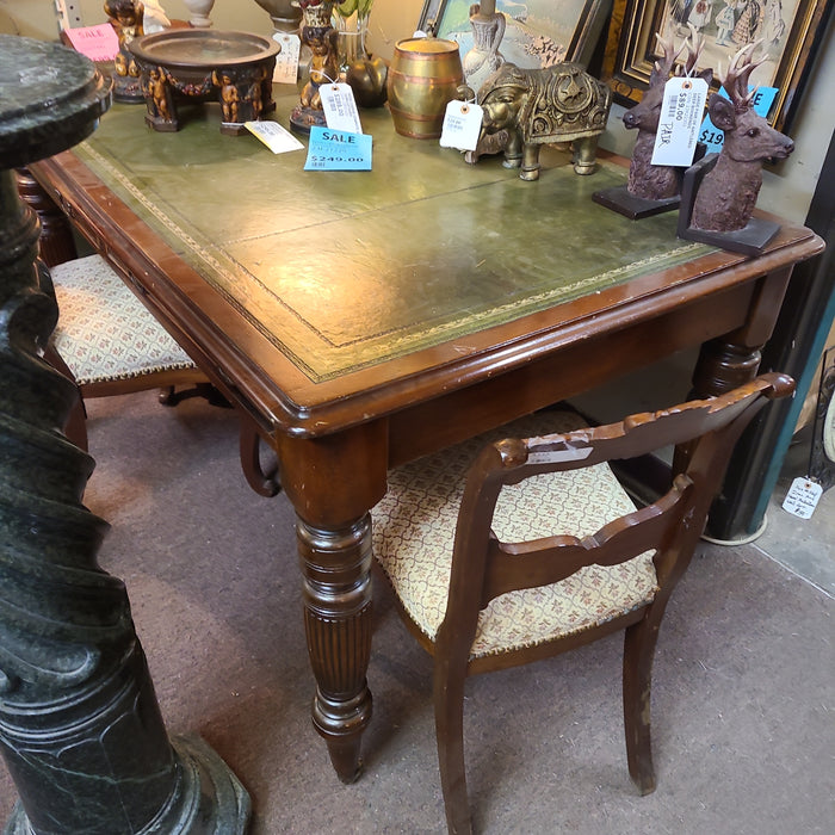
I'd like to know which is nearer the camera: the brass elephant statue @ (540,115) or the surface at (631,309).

surface at (631,309)

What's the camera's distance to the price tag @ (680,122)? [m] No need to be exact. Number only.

1.7

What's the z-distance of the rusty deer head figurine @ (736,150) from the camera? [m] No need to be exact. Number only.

1.6

